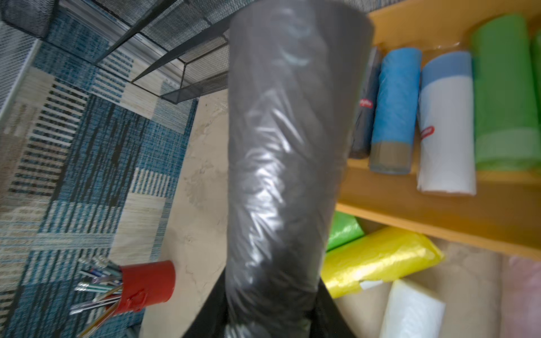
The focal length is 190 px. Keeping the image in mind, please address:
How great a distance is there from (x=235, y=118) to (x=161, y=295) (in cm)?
55.5

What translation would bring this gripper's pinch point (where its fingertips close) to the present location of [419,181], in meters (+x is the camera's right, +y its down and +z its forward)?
(0.173, -0.036, 0.120)

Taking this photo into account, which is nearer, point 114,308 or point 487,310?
point 487,310

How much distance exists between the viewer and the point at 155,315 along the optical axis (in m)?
0.499

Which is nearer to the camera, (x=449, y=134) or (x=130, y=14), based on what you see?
(x=449, y=134)

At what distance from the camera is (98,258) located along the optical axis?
0.403 meters

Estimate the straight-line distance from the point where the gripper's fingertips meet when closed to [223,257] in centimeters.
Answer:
35.2

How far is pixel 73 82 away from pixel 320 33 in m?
0.642

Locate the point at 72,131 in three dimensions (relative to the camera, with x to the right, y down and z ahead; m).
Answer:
(-0.467, -0.082, 0.455)

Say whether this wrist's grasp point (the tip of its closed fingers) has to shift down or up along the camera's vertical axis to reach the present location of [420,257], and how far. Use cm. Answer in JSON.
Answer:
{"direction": "down", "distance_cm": 3.5}

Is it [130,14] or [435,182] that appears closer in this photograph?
[435,182]

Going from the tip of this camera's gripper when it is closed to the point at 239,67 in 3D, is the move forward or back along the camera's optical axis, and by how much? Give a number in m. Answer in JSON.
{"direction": "back", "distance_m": 0.033}

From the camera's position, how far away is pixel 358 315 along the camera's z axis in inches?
9.78

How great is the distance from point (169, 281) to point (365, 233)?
0.472 meters

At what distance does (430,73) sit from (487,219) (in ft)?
0.530

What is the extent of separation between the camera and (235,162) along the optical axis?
6.9 cm

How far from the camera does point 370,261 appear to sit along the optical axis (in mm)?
216

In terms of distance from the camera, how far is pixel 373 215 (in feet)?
0.657

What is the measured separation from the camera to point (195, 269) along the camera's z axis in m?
0.451

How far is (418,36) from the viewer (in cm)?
25.4

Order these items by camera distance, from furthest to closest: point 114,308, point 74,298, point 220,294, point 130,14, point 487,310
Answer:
point 74,298
point 130,14
point 114,308
point 487,310
point 220,294

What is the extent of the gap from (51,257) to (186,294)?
0.317 metres

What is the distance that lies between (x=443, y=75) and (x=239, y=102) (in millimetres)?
267

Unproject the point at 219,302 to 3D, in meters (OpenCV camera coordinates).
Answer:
(-0.017, 0.046, 0.069)

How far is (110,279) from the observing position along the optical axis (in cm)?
39.2

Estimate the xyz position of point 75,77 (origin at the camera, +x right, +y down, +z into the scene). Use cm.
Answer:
(-46.1, -20.2, 45.4)

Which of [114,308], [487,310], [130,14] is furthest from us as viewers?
[130,14]
